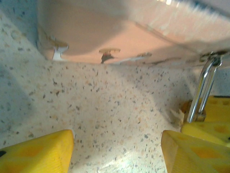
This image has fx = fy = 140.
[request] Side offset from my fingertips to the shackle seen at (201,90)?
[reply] The lateral move that lines the hand up with the shackle seen at (201,90) is 7.3 cm right.
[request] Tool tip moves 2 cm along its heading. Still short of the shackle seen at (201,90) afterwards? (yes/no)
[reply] yes
